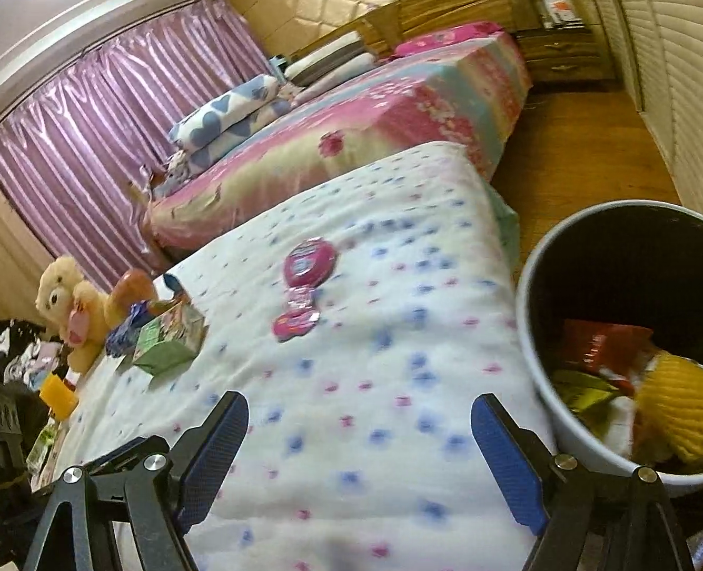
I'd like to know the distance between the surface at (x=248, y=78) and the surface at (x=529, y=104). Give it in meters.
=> 2.53
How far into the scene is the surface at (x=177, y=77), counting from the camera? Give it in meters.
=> 2.11
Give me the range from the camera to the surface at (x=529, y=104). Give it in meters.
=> 1.47
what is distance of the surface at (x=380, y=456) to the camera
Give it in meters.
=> 0.13
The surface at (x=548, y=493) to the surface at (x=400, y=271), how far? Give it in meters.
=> 0.17
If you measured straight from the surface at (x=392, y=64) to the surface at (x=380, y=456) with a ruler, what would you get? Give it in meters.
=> 1.73
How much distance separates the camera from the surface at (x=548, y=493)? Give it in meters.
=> 0.06
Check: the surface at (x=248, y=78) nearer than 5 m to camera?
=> yes
